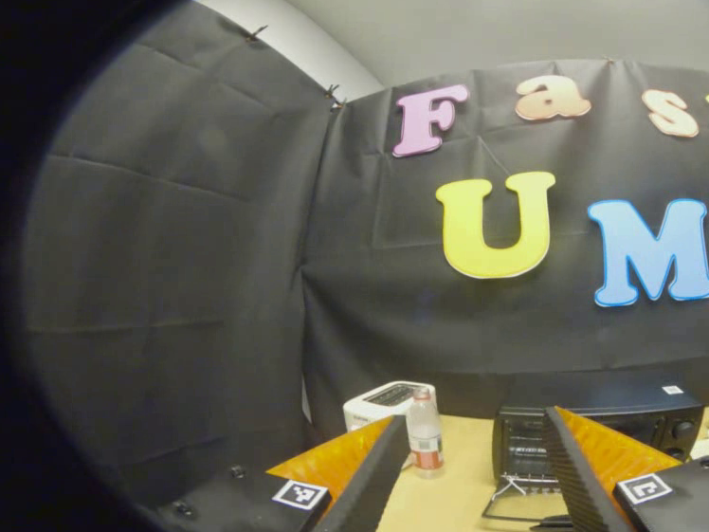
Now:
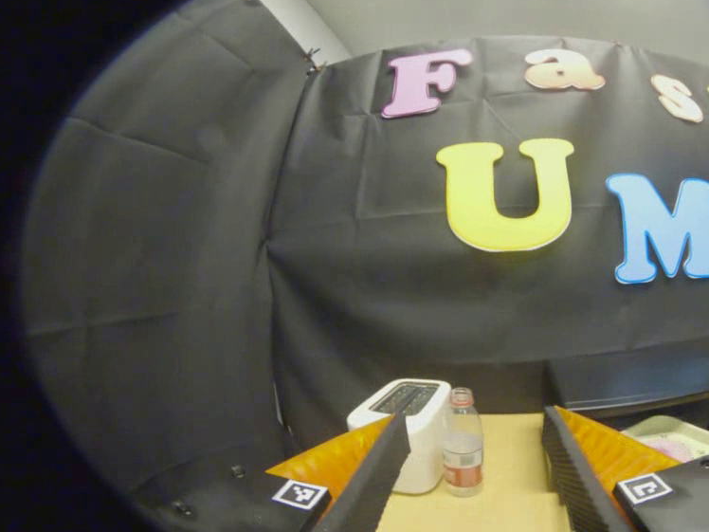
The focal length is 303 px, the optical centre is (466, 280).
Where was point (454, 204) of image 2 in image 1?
[449, 237]
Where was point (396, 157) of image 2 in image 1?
[405, 194]
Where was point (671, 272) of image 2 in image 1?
[654, 295]
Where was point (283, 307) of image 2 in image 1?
[314, 320]
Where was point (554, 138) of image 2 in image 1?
[538, 171]
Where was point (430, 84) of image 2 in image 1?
[433, 123]
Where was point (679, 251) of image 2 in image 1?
[663, 274]
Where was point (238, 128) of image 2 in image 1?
[270, 171]
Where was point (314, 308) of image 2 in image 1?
[338, 321]
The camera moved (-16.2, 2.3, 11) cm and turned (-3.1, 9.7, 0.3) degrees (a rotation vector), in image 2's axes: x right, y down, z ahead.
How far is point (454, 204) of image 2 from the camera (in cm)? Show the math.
Match in image 1: (449, 237)
Lens distortion: too large to triangulate
Depth by eye ≈ 72.9 cm
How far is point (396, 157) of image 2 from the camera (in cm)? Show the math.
Match in image 1: (405, 194)
Lens distortion: too large to triangulate
Depth by eye ≈ 76.1 cm
